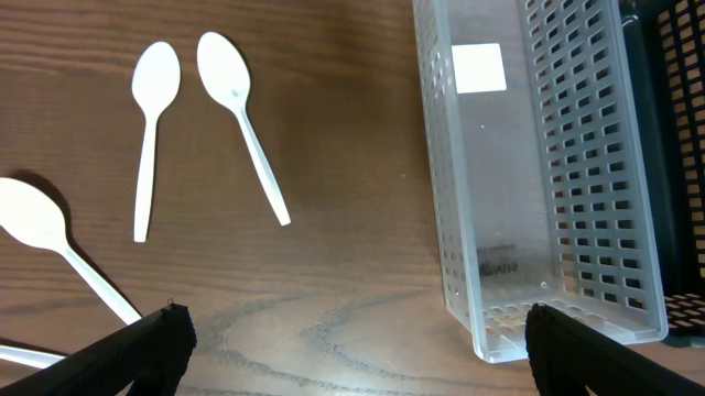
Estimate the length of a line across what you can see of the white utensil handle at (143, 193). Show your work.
Real size ≈ 10.2 cm
Edge pixels: (139, 242), (151, 120)
Apparent size = √((151 − 139)² + (242 − 120)²) = 123 px
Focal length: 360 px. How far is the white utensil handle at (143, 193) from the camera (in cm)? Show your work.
Distance = focal length × real size ÷ apparent size = 360 × 10.2 ÷ 123 = 29.9 cm
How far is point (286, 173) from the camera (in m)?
0.30
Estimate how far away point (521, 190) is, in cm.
32.3
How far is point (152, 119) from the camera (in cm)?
29.6
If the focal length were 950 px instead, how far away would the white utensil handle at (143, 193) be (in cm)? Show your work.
Distance = focal length × real size ÷ apparent size = 950 × 10.2 ÷ 123 = 78.8 cm
